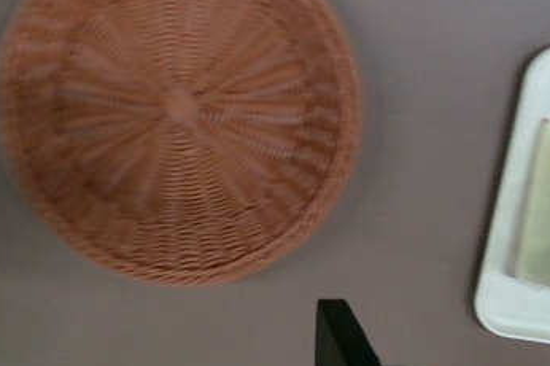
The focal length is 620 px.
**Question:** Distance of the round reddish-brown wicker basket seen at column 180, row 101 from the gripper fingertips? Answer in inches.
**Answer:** ~14.6 inches

